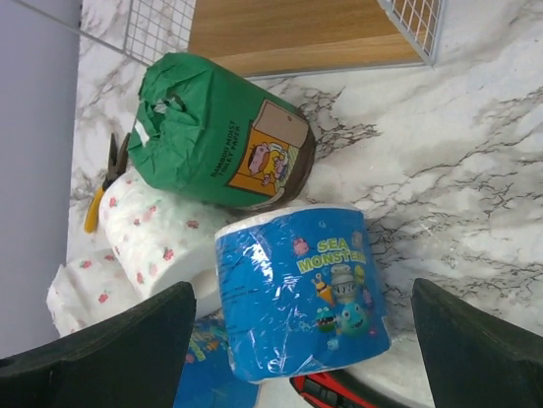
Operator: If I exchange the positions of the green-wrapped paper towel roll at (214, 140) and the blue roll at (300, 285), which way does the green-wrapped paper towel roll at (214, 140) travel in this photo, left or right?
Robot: right
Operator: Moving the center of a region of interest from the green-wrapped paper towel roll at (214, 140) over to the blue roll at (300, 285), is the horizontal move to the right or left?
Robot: right
